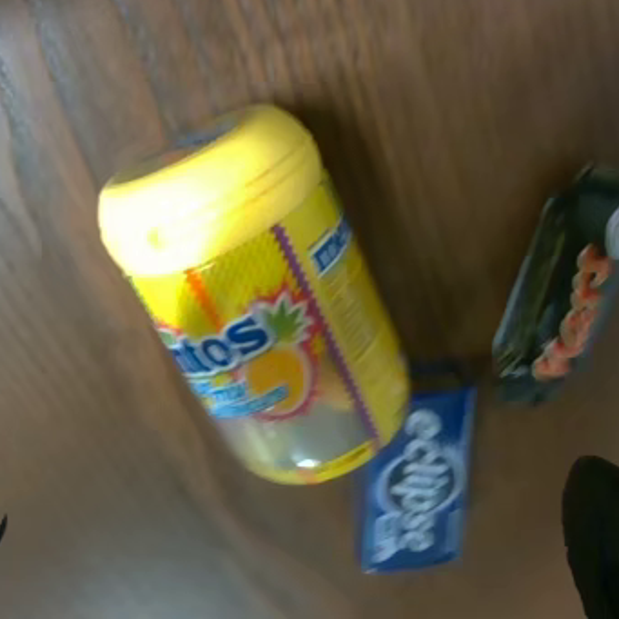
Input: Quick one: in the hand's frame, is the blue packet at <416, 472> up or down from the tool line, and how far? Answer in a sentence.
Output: The gripper's vertical error to the blue packet at <416, 472>, expressed in its own frame, is 72 millimetres down.
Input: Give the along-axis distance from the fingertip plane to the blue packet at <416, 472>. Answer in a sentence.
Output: The blue packet at <416, 472> lies ahead of the gripper tips, along the gripper axis, by 89 millimetres.
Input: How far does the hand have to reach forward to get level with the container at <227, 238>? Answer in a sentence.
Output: The approach depth from the fingertips to the container at <227, 238> is about 49 millimetres.
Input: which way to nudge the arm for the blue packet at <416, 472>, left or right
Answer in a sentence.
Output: The lateral correction needed for the blue packet at <416, 472> is to the right.
